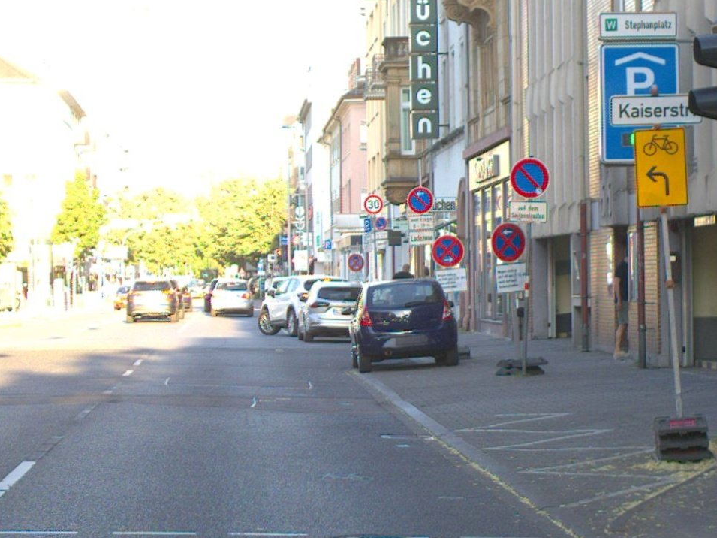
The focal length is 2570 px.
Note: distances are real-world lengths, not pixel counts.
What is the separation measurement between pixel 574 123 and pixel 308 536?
3507 centimetres

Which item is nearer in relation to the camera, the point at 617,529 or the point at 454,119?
the point at 617,529

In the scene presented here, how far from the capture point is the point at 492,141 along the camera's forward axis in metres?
66.1

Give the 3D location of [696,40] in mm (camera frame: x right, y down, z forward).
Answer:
(4423, -2967, 33881)

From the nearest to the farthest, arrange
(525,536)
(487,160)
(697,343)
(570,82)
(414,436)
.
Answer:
(525,536) < (414,436) < (697,343) < (570,82) < (487,160)

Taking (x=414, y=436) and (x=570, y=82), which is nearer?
(x=414, y=436)

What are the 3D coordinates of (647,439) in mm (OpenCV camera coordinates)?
(2641, 1547, 23549)

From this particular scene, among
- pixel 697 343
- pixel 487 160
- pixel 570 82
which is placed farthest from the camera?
pixel 487 160

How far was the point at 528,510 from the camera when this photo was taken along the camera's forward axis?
1749 centimetres

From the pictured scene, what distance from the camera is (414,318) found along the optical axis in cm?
4265

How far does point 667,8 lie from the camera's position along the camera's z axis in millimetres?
33881

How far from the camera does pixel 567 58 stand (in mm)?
51060

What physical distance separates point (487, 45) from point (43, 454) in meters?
48.0

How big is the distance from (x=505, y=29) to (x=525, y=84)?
388 cm

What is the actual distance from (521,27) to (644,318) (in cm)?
1899

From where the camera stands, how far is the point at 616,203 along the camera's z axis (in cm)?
4453

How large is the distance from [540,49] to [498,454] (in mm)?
33273

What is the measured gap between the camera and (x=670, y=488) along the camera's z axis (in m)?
18.5

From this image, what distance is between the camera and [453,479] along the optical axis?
20076 millimetres

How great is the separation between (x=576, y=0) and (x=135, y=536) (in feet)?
117

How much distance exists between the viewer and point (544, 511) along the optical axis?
1737cm

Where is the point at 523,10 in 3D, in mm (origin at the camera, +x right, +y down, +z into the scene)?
(3758, -5837, 58764)

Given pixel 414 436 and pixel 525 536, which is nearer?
pixel 525 536
